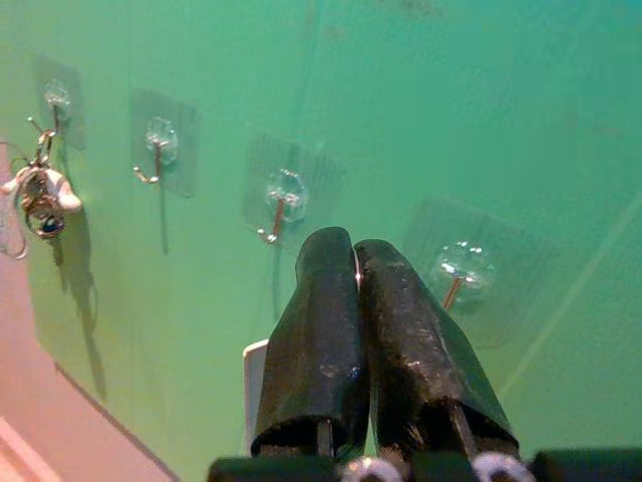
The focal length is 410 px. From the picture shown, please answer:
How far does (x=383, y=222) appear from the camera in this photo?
181mm

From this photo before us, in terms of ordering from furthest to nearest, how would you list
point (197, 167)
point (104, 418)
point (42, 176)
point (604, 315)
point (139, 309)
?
1. point (104, 418)
2. point (139, 309)
3. point (42, 176)
4. point (197, 167)
5. point (604, 315)

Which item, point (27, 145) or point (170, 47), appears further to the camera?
point (27, 145)

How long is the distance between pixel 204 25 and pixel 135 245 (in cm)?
16.5

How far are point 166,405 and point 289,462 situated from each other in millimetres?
351

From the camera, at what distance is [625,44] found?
11.8cm

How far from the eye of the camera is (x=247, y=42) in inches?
7.15

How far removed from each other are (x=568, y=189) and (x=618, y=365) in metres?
0.071

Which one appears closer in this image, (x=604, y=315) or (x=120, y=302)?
(x=604, y=315)

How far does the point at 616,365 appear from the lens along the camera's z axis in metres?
0.151

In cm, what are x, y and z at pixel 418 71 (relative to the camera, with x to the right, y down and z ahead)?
(3.7, -6.1, 15.0)

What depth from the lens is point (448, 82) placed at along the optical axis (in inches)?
5.76

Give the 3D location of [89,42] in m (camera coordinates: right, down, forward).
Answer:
(-0.132, -0.110, 0.231)

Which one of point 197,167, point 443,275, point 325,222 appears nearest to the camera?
point 443,275

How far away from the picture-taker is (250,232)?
227 millimetres

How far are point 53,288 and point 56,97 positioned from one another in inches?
7.99

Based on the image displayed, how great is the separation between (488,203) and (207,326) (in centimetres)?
20.7

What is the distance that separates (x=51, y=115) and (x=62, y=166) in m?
0.037

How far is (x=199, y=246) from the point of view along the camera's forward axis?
0.254m

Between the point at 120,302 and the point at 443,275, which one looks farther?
the point at 120,302

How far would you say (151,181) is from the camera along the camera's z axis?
251 mm

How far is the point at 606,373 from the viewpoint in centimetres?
15.4

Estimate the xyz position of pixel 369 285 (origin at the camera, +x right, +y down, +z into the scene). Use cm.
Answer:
(0.9, 0.9, 7.6)
